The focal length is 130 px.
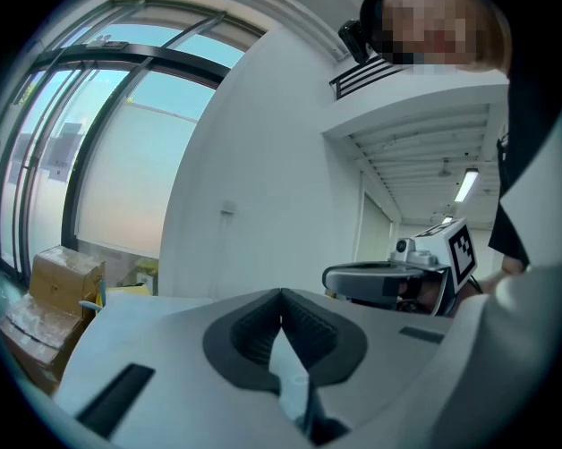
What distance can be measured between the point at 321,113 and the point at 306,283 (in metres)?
2.116

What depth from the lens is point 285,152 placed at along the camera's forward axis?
1.130 metres

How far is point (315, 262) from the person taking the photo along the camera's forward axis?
1436 millimetres

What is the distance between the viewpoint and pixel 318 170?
1.391m

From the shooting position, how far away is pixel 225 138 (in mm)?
823

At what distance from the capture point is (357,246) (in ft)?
6.442

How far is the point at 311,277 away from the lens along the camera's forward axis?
1417 mm

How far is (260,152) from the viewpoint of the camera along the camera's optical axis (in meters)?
0.989

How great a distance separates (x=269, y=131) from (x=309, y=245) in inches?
44.94

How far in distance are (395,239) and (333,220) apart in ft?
13.617

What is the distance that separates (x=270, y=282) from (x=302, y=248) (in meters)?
0.448

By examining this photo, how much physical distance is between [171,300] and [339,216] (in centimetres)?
180.8

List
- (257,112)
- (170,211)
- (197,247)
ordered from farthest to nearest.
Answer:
(257,112) > (197,247) > (170,211)

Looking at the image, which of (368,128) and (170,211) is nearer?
(170,211)

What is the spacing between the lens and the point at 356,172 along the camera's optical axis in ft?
6.525

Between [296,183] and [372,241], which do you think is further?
[372,241]

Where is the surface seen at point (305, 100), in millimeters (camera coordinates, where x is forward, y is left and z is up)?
(1253, -292, 1473)

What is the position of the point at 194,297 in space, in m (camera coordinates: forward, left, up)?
(0.750, 0.576, -0.489)

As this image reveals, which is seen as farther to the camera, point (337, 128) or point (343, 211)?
point (343, 211)

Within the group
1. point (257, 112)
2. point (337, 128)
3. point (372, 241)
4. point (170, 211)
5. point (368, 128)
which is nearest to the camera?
point (170, 211)

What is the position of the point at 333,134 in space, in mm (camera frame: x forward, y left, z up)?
(1423, -646, 1111)

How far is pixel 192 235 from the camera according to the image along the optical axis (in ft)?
2.464

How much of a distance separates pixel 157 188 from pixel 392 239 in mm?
5933
